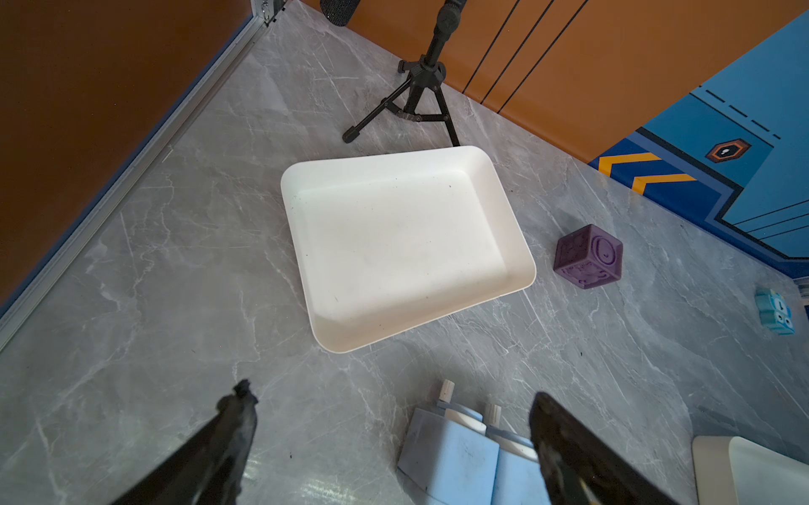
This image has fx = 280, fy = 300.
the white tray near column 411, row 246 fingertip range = 26.2 centimeters
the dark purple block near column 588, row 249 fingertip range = 37.4 centimeters
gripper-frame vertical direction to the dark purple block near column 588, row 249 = down
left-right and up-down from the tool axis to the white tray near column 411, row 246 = 1.8 centimeters to the right / 6.8 centimeters down
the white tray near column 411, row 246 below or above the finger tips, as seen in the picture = above
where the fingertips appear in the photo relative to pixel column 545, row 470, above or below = above
